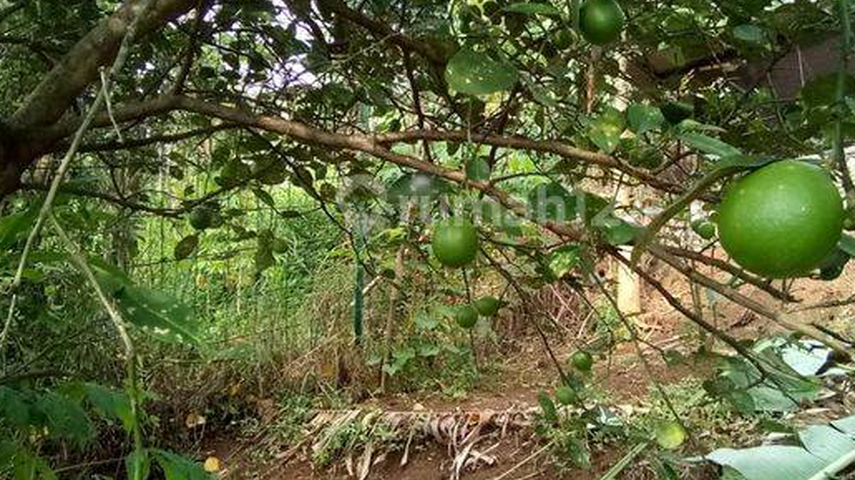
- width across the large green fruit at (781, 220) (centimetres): 6.8
